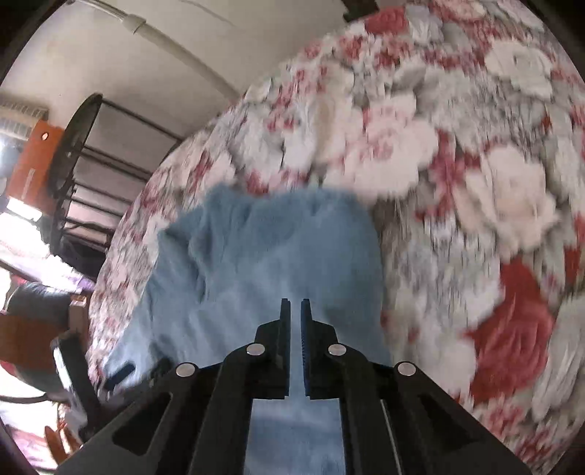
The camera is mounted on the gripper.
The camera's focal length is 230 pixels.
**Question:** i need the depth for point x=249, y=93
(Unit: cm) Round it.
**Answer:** around 25 cm

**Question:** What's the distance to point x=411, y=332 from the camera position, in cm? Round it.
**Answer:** around 11 cm

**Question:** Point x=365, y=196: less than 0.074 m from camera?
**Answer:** no

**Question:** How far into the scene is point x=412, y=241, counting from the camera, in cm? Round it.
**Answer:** around 12 cm

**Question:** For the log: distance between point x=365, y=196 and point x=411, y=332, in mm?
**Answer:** around 96 mm

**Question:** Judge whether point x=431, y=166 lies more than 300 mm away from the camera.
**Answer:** no

